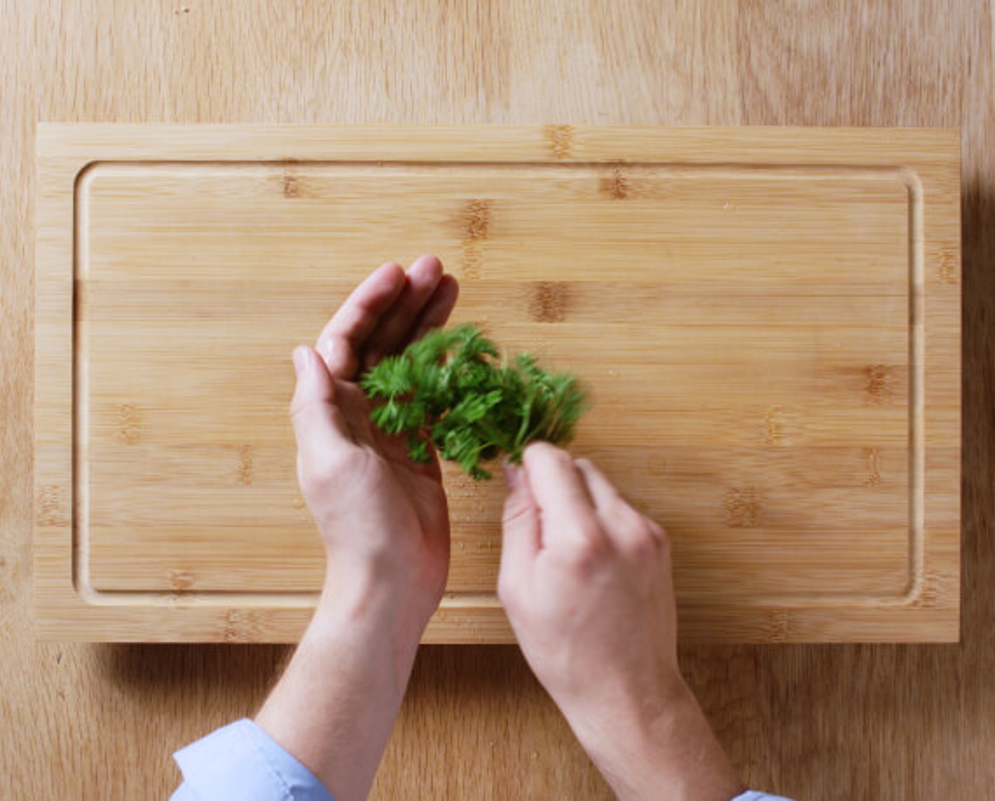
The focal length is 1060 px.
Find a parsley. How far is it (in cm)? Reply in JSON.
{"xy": [470, 400], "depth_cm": 52.6}
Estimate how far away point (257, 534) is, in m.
0.59
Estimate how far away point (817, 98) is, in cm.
63.8
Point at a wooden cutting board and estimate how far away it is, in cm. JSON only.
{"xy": [566, 266], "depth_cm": 58.7}
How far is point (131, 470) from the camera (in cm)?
58.8
